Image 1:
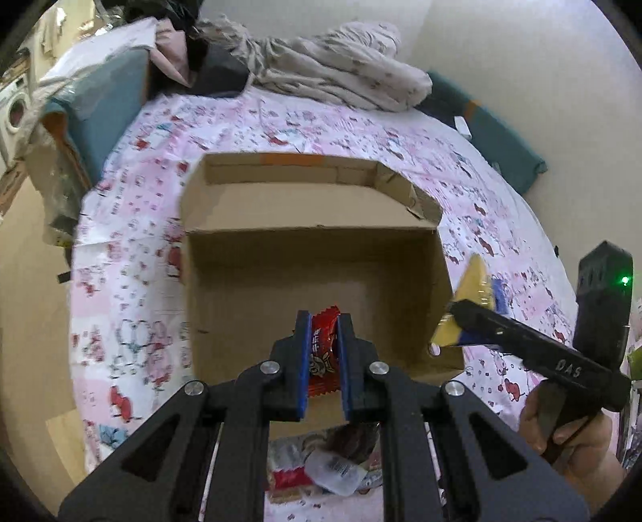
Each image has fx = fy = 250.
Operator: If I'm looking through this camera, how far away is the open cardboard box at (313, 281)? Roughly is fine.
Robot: 32 cm.
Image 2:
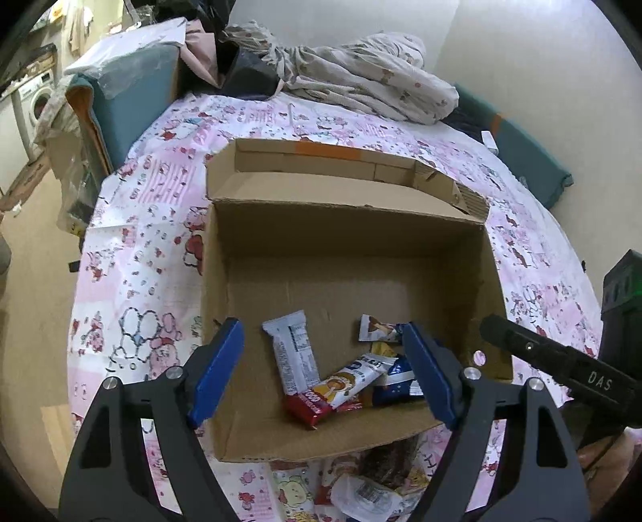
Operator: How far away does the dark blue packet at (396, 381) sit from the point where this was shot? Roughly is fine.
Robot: 21 cm.
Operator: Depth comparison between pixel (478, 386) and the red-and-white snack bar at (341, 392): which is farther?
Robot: The red-and-white snack bar at (341, 392).
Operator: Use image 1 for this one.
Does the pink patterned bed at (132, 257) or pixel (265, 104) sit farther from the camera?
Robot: Pixel (265, 104).
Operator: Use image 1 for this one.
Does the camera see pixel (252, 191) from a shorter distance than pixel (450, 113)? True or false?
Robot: True.
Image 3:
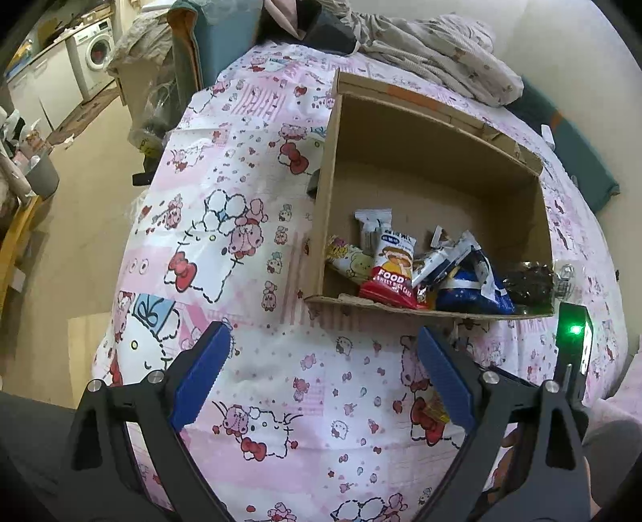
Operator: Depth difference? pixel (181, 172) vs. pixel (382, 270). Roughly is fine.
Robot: 11 cm.
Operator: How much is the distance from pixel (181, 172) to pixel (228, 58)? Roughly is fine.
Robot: 37 cm.
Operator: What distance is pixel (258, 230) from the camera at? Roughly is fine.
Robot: 27 cm.
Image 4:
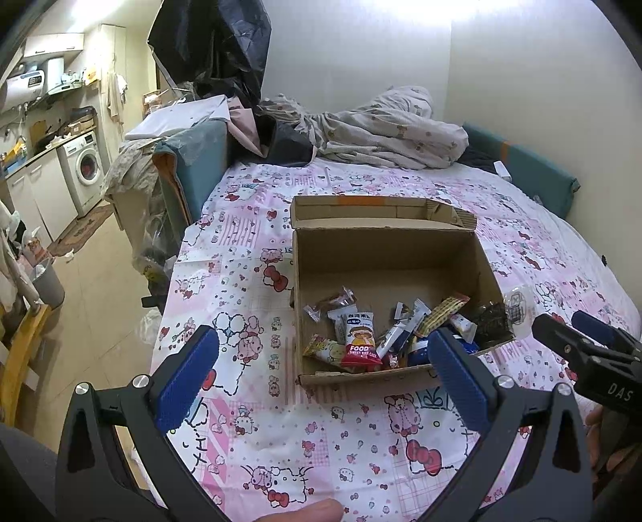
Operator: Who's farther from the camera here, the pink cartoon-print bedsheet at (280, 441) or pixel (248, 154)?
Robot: Pixel (248, 154).
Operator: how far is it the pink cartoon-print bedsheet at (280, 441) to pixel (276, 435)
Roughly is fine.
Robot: 1 cm.
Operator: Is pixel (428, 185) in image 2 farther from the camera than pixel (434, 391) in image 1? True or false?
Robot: True.
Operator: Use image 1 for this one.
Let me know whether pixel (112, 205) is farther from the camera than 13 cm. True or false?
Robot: True.
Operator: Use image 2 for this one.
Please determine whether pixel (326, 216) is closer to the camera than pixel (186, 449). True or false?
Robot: False.
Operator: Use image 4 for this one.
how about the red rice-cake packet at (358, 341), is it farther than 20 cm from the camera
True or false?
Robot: True.
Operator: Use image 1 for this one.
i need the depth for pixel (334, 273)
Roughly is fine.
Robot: 33 cm.
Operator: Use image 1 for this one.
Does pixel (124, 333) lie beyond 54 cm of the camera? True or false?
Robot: False.
